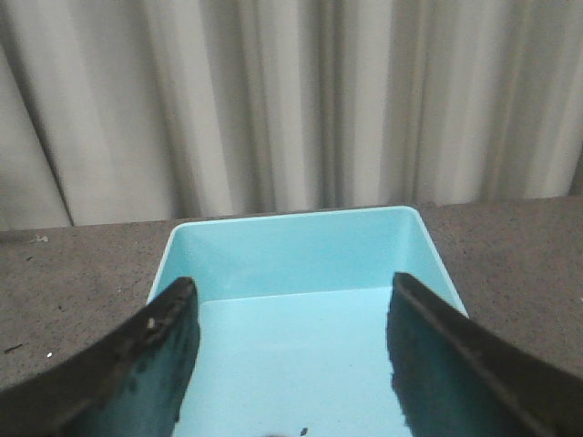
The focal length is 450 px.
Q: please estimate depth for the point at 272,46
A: Approximately 53.3 cm
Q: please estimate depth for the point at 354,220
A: Approximately 43.8 cm
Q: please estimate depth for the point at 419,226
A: Approximately 41.0 cm
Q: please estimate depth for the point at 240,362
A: Approximately 41.8 cm
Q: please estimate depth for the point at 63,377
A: Approximately 6.1 cm
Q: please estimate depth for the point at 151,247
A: Approximately 58.3 cm
